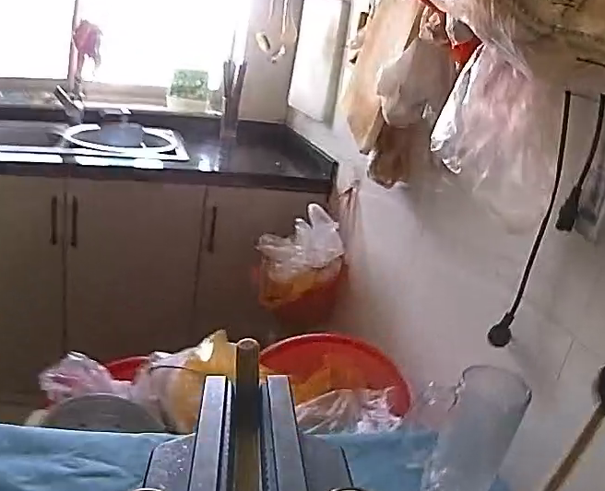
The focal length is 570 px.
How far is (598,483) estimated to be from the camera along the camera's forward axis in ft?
1.972

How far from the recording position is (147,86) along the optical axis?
6.323ft

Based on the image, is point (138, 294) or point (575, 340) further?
point (138, 294)

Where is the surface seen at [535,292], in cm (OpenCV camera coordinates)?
(33.6, 6.7, 76.8)

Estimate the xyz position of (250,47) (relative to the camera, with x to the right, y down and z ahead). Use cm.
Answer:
(-16.7, -66.8, 182.9)

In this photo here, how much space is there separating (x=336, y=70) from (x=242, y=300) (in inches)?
27.51

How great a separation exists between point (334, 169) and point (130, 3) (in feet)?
3.199

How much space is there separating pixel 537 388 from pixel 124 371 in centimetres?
70.1

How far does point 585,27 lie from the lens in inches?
20.42

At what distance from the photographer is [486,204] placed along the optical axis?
745 mm

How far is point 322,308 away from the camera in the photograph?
4.775 feet

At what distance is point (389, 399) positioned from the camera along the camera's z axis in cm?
97.1

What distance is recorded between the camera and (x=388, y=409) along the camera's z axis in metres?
0.959

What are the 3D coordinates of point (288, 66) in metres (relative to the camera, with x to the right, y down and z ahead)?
(-0.042, -0.607, 1.865)

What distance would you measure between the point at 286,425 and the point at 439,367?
0.945m

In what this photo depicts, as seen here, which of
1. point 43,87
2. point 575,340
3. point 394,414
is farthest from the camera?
point 43,87

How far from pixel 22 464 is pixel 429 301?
0.771 m

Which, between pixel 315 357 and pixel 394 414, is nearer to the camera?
pixel 394 414

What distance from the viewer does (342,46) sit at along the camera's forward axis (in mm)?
1481

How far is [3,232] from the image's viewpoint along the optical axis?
134.0 cm

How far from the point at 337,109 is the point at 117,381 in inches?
38.12

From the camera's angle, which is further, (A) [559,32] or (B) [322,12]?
(B) [322,12]

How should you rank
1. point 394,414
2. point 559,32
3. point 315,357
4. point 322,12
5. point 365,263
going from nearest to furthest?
point 559,32 < point 394,414 < point 315,357 < point 365,263 < point 322,12
